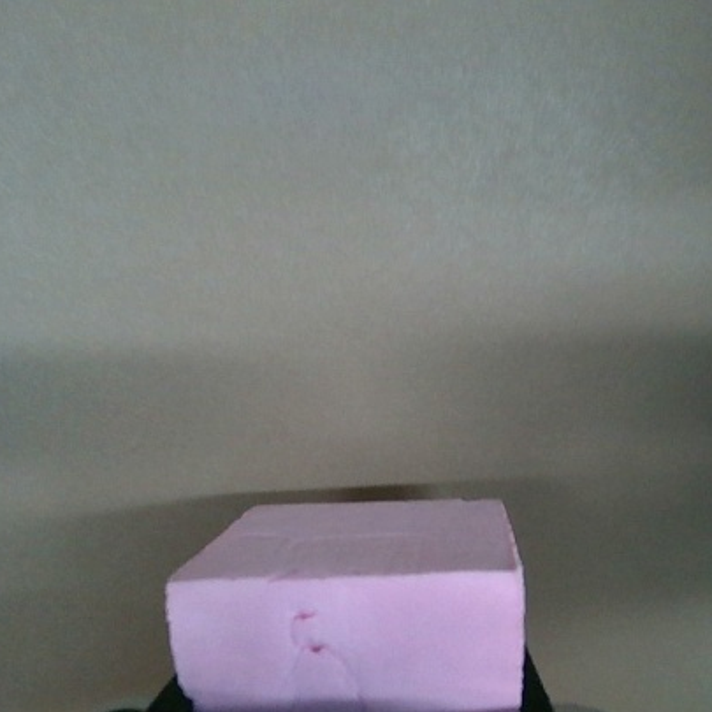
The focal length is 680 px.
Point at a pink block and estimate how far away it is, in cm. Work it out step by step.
Pixel: (350, 635)
Endpoints: (178, 671), (521, 671)
Size in pixels = 521 - 178 = 343 px
Physical size ~ 5.8 cm
Depth = focal length * physical size / size in pixels = 680 * 5.8 / 343 = 11.5 cm
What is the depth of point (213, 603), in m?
0.11
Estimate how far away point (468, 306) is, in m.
0.20
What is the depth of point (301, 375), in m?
0.20
